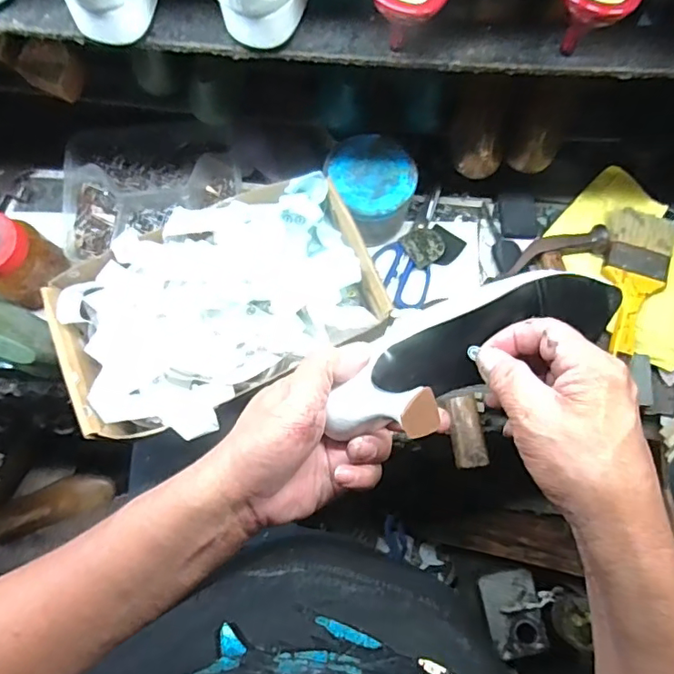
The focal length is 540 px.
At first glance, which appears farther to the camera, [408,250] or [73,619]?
[408,250]

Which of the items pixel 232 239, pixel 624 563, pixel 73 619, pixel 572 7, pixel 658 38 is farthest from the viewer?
pixel 232 239

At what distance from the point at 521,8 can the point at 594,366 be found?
18.82 inches

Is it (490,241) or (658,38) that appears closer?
(658,38)

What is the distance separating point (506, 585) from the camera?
1.015 m

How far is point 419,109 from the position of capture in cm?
60.6

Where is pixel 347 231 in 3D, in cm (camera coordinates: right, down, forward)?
(1.1, -11.1, 56.3)

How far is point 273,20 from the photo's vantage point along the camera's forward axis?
0.379m

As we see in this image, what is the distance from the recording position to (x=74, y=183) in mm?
659

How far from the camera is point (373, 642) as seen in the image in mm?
287

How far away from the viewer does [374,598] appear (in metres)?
0.317

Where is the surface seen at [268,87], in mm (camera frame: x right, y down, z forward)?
(-93, -337, 724)

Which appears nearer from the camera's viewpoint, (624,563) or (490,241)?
(624,563)

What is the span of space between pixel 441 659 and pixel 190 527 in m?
0.157

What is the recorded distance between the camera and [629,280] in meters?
0.617

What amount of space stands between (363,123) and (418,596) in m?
0.497

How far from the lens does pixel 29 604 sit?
0.979ft

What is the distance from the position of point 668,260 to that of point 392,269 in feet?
1.066

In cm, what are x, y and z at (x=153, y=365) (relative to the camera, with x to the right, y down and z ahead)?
(-18.2, 2.8, 53.2)

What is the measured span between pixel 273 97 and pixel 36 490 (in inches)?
33.12

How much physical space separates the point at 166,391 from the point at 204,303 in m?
0.101

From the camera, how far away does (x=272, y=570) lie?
0.336 metres

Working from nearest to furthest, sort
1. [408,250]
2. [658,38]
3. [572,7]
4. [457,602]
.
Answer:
[572,7] < [658,38] < [408,250] < [457,602]
